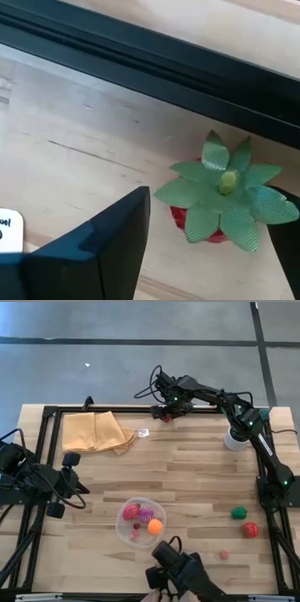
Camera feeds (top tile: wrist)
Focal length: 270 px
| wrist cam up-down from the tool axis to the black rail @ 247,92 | up 4.1 centimetres |
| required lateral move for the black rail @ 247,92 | right |
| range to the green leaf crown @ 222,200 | 8.5 centimetres |
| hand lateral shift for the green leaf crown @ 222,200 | right 0.1 centimetres |
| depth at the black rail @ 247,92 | 9.9 centimetres |
